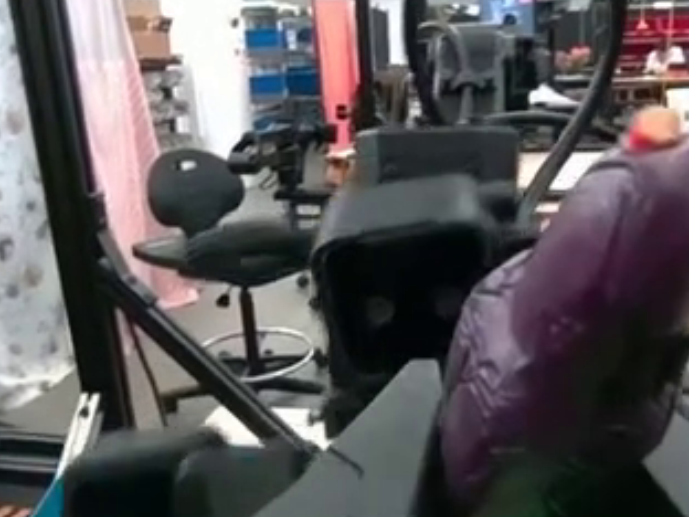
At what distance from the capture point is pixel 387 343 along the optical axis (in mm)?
194

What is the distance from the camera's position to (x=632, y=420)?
0.070m

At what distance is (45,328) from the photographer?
3229 millimetres

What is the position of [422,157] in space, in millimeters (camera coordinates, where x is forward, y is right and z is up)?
(247, 28, 35)

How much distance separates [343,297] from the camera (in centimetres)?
18.9

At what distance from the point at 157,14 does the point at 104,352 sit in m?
4.881

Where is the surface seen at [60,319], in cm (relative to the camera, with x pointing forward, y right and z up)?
(330.9, -124.8, -27.2)

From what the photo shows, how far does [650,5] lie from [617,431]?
598.1 centimetres

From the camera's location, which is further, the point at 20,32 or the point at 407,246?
the point at 20,32

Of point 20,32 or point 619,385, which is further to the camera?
point 20,32

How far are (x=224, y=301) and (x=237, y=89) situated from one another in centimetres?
250.4

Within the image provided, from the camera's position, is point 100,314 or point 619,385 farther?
point 100,314

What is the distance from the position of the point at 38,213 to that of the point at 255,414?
277.2cm

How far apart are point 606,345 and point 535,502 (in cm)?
2.3

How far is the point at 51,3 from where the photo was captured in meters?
0.612

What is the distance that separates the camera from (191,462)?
0.173m

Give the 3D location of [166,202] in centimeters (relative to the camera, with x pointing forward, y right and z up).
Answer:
(255.6, -60.6, 19.3)

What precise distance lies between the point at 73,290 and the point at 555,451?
653mm

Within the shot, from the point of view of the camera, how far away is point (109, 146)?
3433mm

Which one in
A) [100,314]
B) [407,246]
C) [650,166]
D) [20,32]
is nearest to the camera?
[650,166]

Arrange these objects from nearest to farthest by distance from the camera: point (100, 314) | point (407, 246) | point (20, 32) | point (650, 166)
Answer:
point (650, 166), point (407, 246), point (20, 32), point (100, 314)

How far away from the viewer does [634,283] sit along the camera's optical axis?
62 mm

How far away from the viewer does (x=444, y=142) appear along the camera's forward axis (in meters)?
0.249
